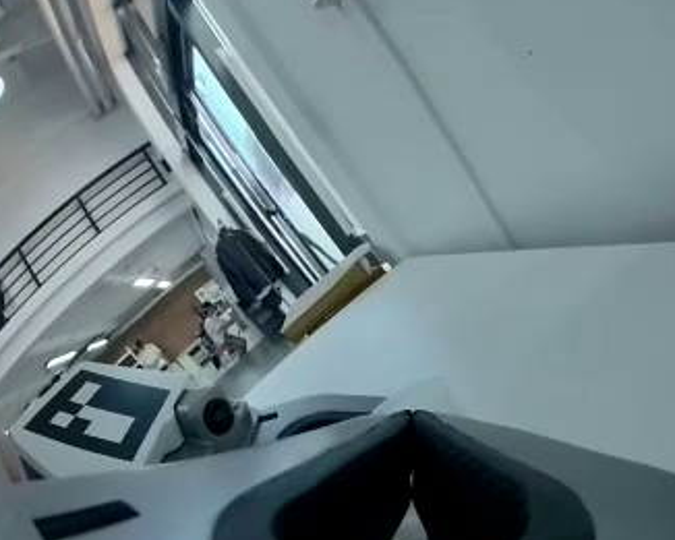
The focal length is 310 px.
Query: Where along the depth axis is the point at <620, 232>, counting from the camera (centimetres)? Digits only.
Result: 26
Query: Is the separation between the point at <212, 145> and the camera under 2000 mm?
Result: no
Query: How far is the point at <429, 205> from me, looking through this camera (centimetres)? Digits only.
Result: 54
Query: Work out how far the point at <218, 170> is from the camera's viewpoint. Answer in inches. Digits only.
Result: 121
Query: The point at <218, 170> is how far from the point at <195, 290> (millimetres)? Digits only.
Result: 2085
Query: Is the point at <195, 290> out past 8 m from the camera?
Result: no
